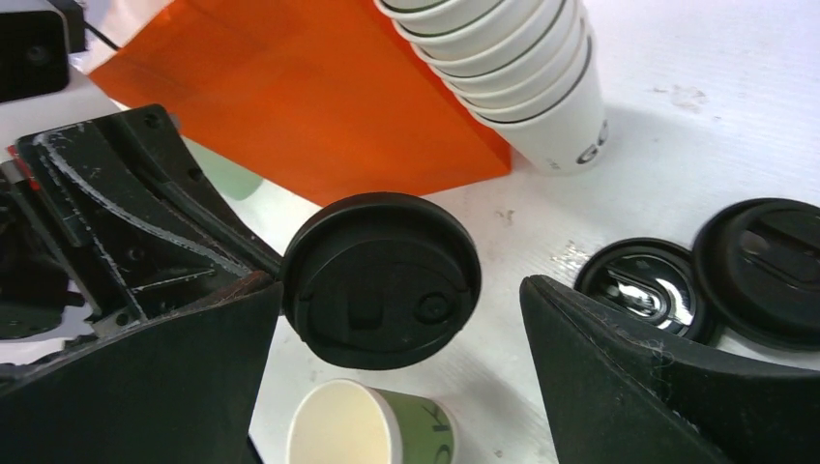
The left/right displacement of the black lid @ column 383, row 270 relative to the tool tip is 5 millimetres to the left.
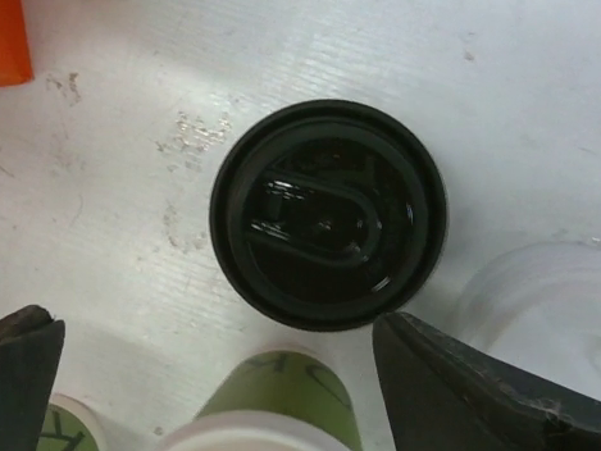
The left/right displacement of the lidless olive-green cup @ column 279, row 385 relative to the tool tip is 24 millimetres to the right.
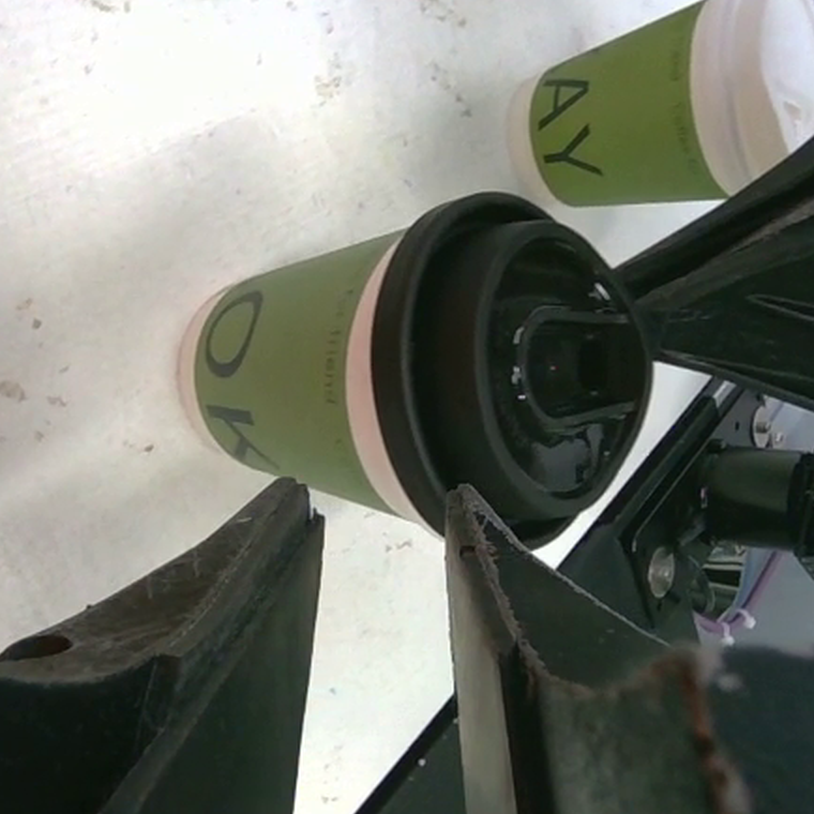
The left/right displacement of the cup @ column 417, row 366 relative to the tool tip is 7 millimetres to the right.
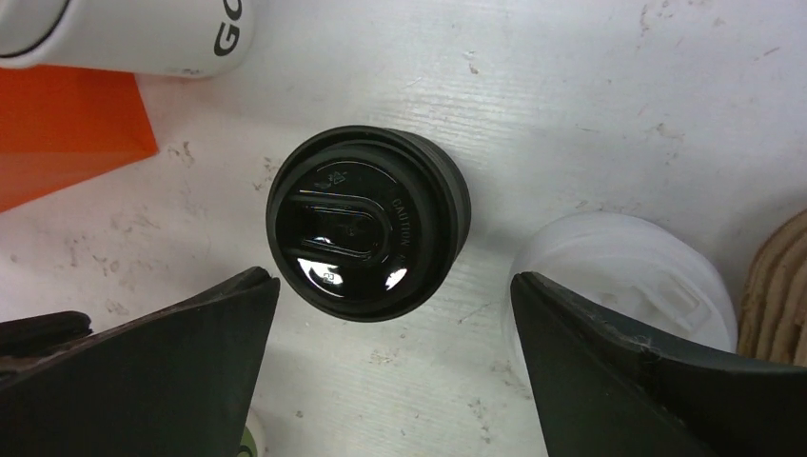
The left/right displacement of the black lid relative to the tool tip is 13 millimetres to the left.
